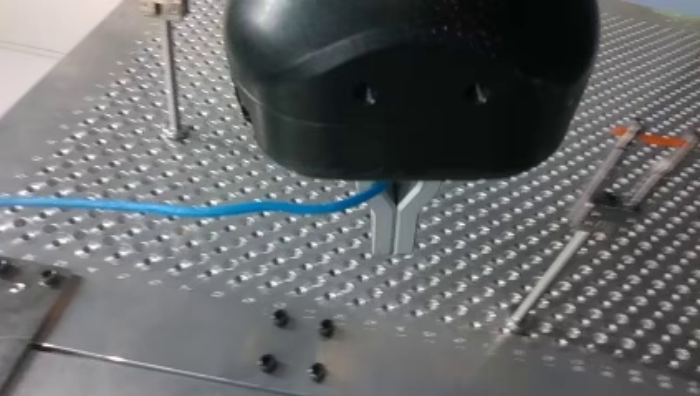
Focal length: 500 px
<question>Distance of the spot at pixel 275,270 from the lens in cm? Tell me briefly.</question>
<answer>Looks like 34.4 cm.</answer>
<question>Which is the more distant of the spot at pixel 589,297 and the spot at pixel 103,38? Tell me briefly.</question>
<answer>The spot at pixel 103,38 is farther.</answer>
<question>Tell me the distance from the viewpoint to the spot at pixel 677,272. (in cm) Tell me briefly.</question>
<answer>Roughly 40.7 cm.</answer>
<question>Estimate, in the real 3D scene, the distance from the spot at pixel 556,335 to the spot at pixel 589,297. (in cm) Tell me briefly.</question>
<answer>roughly 5.0 cm</answer>
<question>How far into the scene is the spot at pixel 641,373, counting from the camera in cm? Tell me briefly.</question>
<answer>About 33.3 cm from the camera.</answer>
